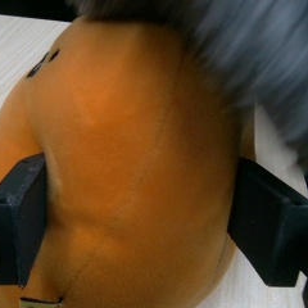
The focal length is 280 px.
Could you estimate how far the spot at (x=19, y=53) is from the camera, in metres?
Maybe 0.317 metres.
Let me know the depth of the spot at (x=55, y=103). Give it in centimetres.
About 7.4 centimetres from the camera.
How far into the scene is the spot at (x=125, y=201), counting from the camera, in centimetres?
About 7.2 centimetres.
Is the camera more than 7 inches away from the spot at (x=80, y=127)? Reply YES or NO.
NO
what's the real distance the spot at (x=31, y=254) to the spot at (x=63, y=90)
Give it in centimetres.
Roughly 4.5 centimetres in a straight line.
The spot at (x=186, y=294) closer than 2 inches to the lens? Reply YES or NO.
NO
